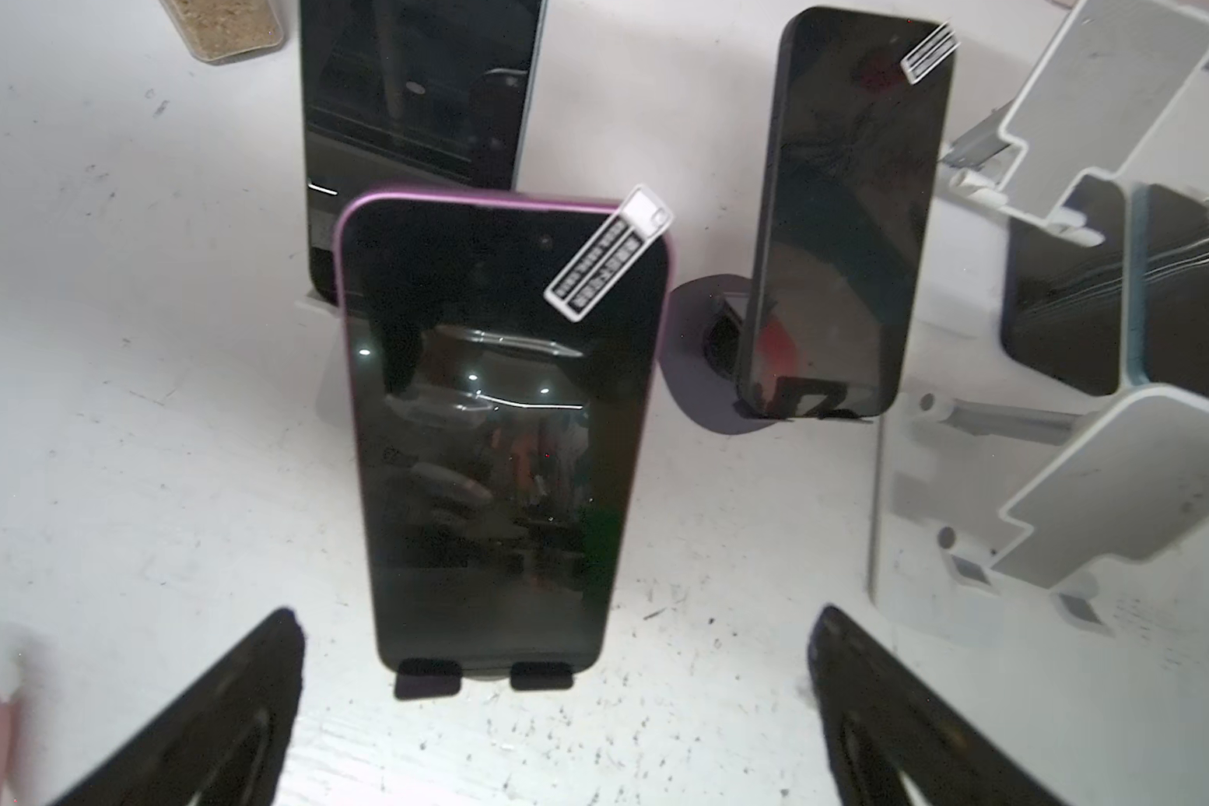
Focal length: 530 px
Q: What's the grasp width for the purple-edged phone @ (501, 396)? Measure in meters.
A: 0.069
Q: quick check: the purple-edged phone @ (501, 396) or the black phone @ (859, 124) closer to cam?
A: purple-edged phone
